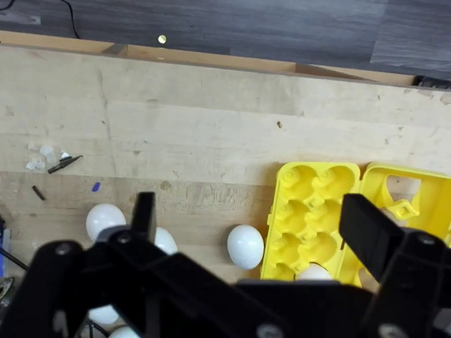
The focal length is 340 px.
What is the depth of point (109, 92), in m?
0.372
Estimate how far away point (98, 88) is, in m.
0.369
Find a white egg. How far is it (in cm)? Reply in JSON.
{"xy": [244, 241], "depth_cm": 42.0}
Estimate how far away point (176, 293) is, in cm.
8.4
